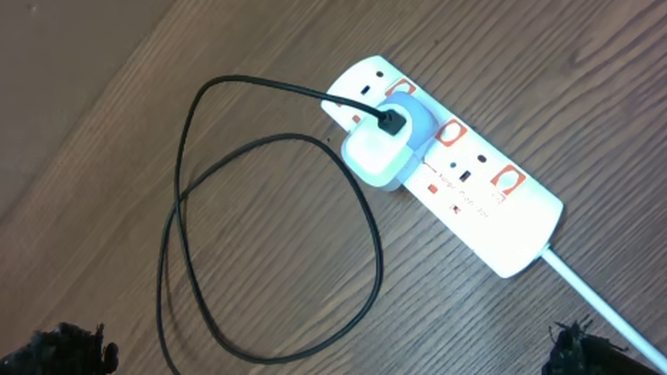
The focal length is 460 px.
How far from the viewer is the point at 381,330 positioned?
0.367 m

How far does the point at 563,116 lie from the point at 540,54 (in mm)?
52

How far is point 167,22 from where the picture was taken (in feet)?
1.736

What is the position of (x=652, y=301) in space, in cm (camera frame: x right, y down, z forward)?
(20.5, 7.3, 29.8)

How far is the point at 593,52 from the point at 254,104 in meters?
0.295

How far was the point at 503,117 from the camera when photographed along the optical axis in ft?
1.168

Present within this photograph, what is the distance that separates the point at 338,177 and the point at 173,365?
24.3 cm

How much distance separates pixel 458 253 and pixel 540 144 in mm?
101

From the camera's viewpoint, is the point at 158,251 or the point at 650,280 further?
the point at 158,251

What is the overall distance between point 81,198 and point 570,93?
0.516 m

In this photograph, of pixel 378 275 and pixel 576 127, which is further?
pixel 378 275

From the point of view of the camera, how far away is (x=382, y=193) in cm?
38.6

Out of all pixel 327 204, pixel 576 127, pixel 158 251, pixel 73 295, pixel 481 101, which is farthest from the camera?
pixel 73 295

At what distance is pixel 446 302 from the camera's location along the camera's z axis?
35.1 cm

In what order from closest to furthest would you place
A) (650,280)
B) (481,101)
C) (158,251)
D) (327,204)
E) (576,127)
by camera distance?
1. (650,280)
2. (576,127)
3. (481,101)
4. (327,204)
5. (158,251)

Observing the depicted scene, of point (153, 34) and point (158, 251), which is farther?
point (153, 34)

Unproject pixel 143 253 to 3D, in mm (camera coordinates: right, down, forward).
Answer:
(-200, 69, 482)

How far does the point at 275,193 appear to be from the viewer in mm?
429

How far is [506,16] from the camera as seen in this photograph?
36.9 cm

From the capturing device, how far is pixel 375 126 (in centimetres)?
33.4

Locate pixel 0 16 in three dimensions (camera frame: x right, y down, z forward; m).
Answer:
(-0.317, -0.163, 0.430)

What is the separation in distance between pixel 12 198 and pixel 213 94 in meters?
0.325

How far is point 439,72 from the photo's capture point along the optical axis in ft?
1.258
